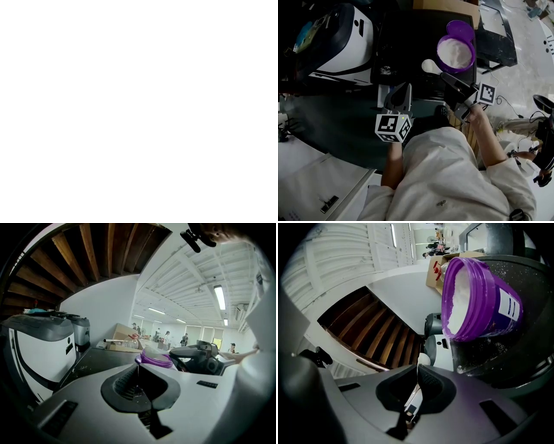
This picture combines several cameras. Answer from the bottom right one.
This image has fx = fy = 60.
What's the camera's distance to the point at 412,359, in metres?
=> The depth is 1.717 metres.
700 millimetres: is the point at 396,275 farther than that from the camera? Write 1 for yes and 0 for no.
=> 1
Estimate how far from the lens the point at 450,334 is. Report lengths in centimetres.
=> Its depth is about 14.1 centimetres.
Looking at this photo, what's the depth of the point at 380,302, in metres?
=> Its depth is about 1.403 metres.
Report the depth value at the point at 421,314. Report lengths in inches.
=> Close to 62.9 inches.
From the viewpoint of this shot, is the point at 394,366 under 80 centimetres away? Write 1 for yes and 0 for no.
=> 0
